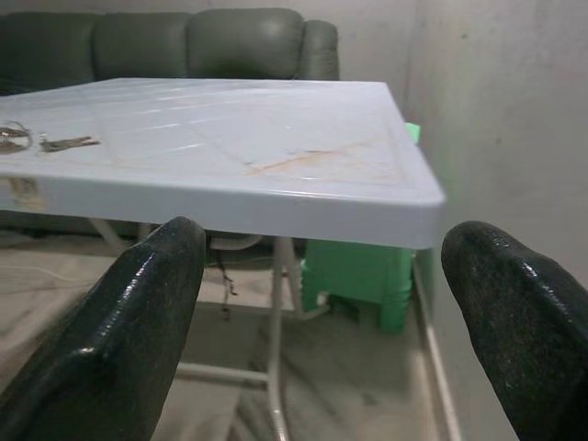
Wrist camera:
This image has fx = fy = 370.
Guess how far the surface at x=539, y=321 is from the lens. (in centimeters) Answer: Close to 6.4 centimeters.
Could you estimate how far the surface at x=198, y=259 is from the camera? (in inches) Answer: Roughly 3.9 inches from the viewpoint.
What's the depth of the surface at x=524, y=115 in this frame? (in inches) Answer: 23.8 inches, roughly.
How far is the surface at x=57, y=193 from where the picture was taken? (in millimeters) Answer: Estimated at 348 millimeters.
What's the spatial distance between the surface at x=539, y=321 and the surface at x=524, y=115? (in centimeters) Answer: My estimate is 65.9 centimeters.
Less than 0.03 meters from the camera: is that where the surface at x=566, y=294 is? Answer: no
